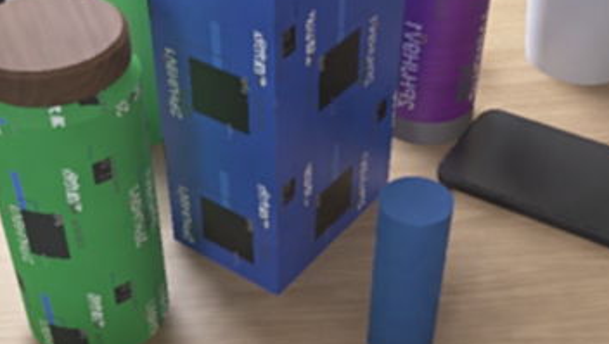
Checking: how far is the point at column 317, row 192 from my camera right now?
around 16.5 in
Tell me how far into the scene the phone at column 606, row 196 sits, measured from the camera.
around 18.6 in
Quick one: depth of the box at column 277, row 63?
around 13.7 in
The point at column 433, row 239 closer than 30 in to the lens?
yes
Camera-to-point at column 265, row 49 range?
around 13.6 in
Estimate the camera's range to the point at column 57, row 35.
around 12.6 in
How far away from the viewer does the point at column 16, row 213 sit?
around 13.5 in
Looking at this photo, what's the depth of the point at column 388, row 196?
around 14.1 in
